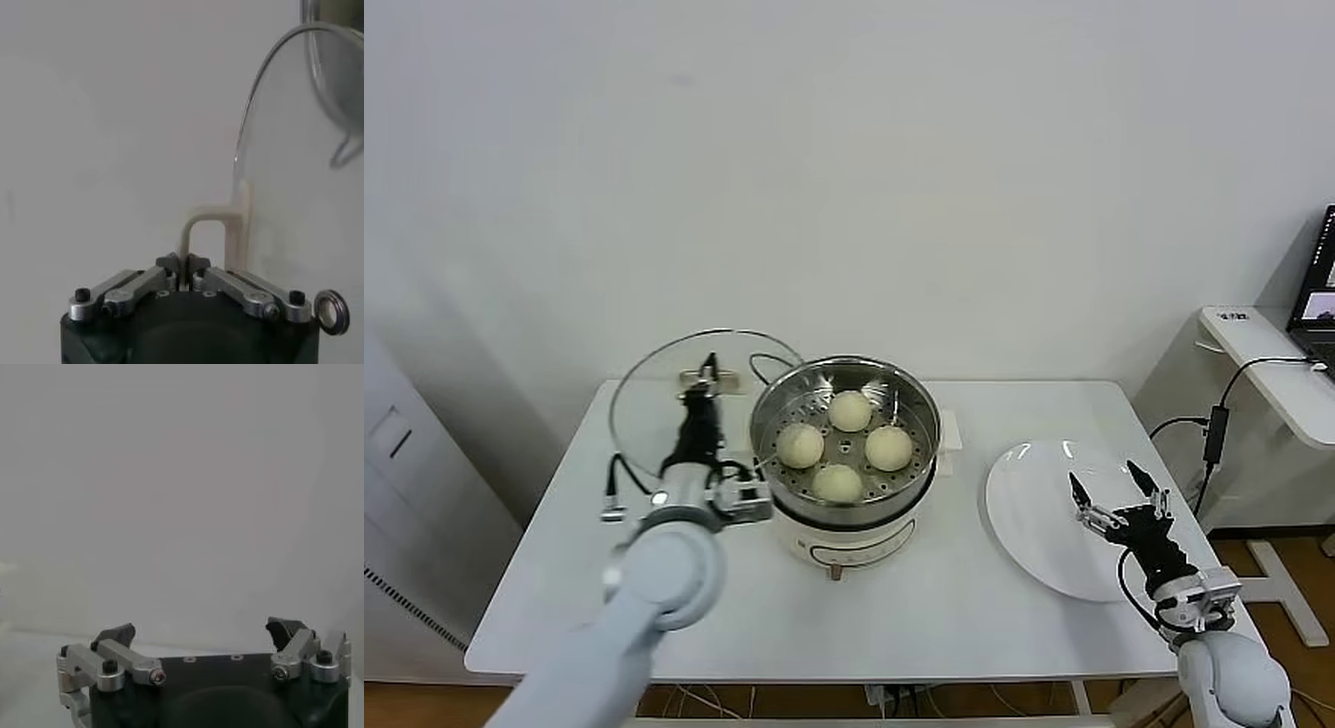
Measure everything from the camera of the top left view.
How far does the camera sit from the surface at (153, 31)? Give it in cm.
about 46.6 centimeters
Give me the range from the camera to the surface at (24, 244). Give it in cm.
about 51.2 centimeters
How far back from the lens is the surface at (38, 167)? Give it in cm.
about 49.1 centimeters
Tell me if the surface at (223, 185) is beyond 130 centimeters from the camera.
nope
What's the as-the-crow-flies distance from the surface at (35, 263) to the surface at (24, 244)? Give it in cm.
about 3.6 centimeters
How far are the surface at (223, 185) and the surface at (153, 31) from each other? Give it in cm.
about 25.1 centimeters
